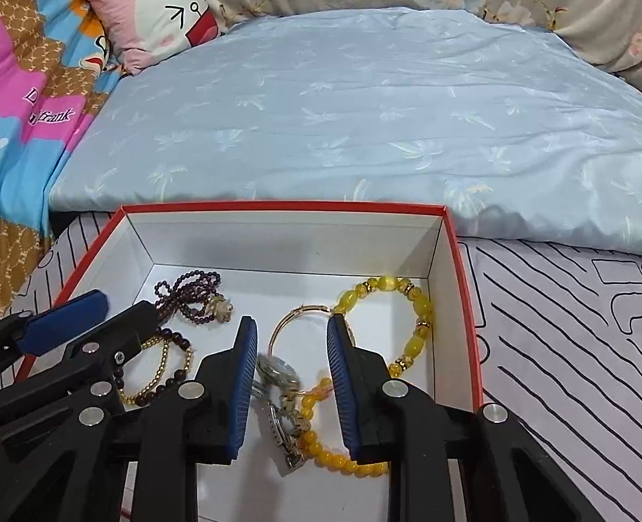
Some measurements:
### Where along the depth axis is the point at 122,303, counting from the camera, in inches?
8.7

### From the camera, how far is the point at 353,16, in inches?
27.5

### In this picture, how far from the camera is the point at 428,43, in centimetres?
55.8

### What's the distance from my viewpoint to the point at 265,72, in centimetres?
45.7

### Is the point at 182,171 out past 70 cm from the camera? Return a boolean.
false

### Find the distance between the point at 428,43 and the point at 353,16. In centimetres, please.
27.3

